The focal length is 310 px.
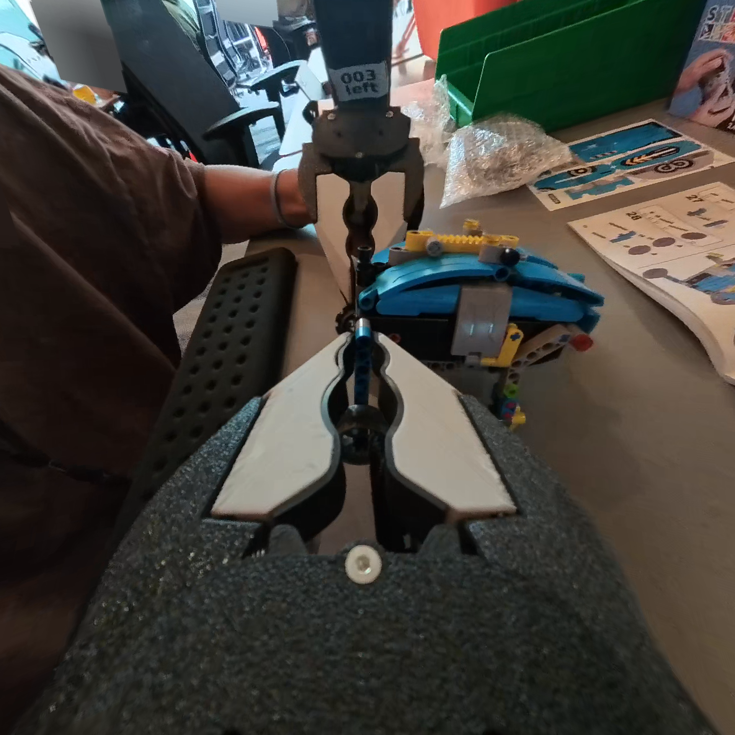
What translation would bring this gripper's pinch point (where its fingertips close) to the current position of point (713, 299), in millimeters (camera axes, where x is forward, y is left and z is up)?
(45, -222, 29)

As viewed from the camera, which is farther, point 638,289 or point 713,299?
point 638,289

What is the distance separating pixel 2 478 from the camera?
0.198 meters

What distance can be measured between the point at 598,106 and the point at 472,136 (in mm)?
183

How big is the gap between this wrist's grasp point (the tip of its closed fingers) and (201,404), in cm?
16.9

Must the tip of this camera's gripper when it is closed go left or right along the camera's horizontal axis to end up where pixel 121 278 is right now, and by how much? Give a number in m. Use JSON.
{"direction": "left", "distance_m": 0.247}

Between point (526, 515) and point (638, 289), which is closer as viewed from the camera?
point (526, 515)

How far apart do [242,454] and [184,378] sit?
0.233 m

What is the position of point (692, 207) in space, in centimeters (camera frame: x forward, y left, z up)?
(26.7, -28.1, 13.8)

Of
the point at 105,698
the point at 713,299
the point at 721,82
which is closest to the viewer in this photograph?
the point at 105,698

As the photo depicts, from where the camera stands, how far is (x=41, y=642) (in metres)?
0.189

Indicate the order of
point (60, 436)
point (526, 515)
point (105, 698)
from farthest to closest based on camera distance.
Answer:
point (60, 436)
point (526, 515)
point (105, 698)

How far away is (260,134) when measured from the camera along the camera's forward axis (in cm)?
288.5

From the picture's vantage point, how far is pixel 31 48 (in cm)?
241.0

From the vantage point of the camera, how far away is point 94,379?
259mm

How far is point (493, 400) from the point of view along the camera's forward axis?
18.1 cm

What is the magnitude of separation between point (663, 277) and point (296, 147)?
26.02 inches

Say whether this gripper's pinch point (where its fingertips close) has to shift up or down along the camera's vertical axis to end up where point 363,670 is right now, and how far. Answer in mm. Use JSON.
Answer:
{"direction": "down", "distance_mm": 55}

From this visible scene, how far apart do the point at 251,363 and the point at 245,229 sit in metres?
0.249

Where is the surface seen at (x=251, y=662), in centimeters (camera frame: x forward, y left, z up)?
(4.1, 1.6, -4.0)

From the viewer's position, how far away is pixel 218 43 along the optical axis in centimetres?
330.2

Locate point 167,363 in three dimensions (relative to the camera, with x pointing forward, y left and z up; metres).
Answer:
(0.323, 0.210, 0.004)

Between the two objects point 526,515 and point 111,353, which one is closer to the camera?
point 526,515

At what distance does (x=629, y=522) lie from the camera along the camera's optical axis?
15.6cm

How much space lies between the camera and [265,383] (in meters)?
0.253

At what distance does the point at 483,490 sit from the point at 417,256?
0.119 meters

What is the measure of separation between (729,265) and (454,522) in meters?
0.295
